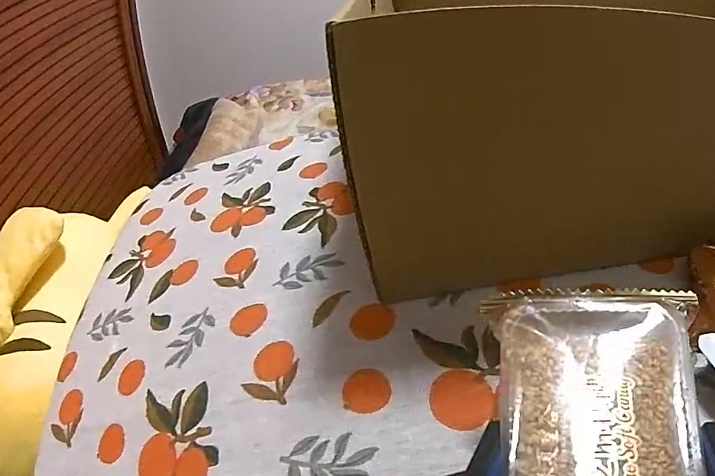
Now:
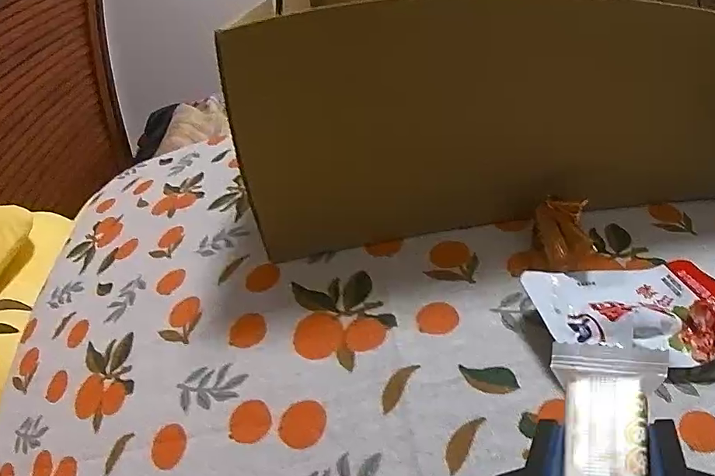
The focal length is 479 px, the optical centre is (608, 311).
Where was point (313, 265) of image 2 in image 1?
[436, 308]
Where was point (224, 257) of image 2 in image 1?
[315, 292]
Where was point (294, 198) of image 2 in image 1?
[419, 233]
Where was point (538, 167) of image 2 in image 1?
[692, 206]
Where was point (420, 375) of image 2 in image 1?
hidden
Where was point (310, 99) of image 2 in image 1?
[453, 119]
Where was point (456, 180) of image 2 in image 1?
[608, 218]
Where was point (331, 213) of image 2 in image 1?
[462, 250]
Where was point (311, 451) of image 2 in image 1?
out of view
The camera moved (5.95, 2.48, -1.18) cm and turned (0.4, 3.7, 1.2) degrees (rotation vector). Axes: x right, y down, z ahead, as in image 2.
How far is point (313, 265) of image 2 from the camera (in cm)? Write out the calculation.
Same point in image 1: (436, 308)
Lens distortion: too large to triangulate
Depth ≈ 20.4 cm
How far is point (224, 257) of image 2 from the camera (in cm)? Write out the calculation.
Same point in image 1: (315, 292)
Lens distortion: too large to triangulate
Depth ≈ 19.7 cm
